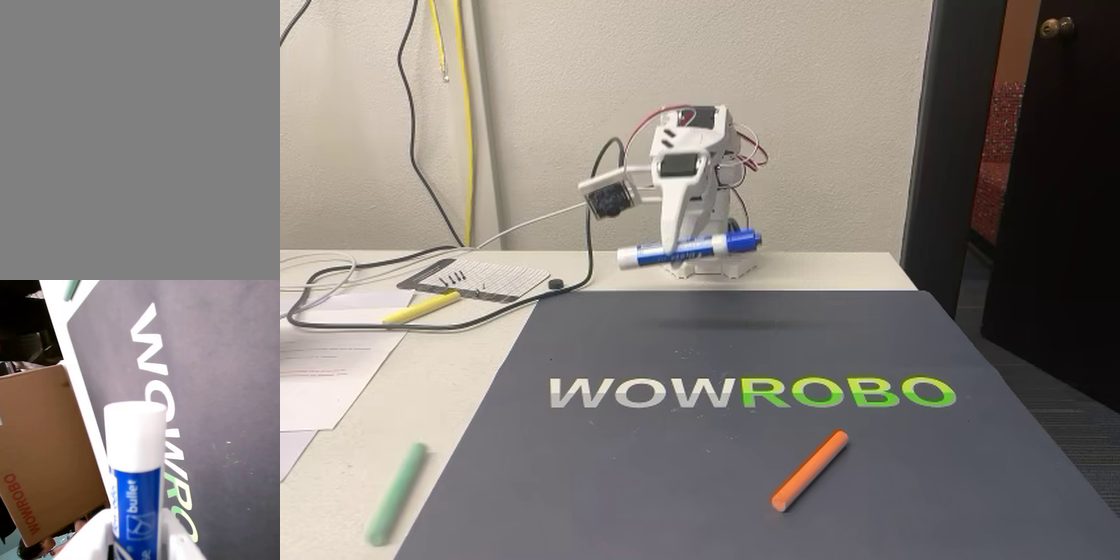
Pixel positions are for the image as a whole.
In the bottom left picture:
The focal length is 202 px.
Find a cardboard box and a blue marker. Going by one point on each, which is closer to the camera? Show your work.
Cardboard box: pixel (24, 454), depth ≈ 45.9 cm
Blue marker: pixel (134, 472), depth ≈ 7.1 cm
Depths: 7.1 < 45.9
Answer: blue marker
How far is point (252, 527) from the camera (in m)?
0.137
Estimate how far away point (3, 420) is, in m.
0.430
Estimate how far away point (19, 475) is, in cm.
46.0
